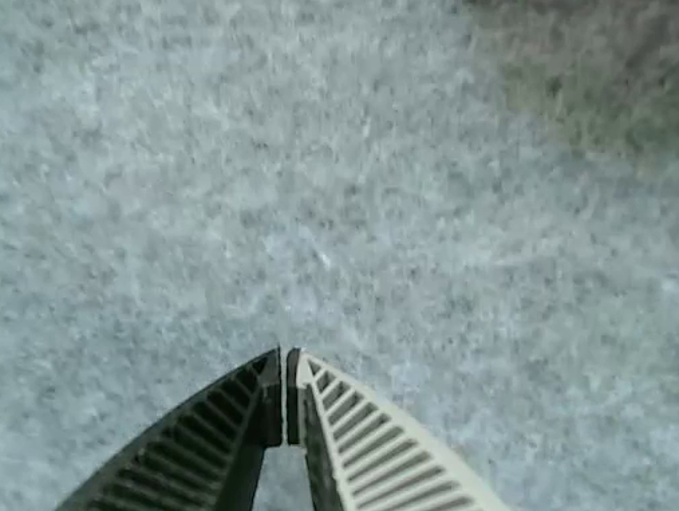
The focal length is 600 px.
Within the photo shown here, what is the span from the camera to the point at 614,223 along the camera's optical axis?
5.33 inches

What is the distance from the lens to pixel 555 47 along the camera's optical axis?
0.141m

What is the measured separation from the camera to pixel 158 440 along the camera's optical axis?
0.096 meters

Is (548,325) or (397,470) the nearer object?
(397,470)

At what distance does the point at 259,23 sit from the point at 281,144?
31mm

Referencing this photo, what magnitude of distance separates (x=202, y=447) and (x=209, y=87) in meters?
0.087

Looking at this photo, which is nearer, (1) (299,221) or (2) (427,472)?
(2) (427,472)

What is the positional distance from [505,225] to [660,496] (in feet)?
0.212

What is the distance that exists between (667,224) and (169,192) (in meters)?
0.112

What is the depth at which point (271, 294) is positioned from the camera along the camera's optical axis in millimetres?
138

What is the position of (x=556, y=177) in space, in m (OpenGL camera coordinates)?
(0.048, 0.017, -0.137)

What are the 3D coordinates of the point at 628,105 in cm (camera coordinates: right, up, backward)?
(6.4, 3.3, -13.9)

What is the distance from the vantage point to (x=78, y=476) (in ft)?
0.444

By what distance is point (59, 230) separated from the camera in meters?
0.143

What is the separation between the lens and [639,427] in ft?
0.425

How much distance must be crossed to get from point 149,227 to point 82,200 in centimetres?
1.8

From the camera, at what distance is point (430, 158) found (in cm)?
14.0

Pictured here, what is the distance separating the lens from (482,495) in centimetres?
8.5

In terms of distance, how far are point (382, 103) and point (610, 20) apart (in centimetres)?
5.4

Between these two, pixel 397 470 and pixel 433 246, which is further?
pixel 433 246

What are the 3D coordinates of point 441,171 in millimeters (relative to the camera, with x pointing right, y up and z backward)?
(23, 19, -139)
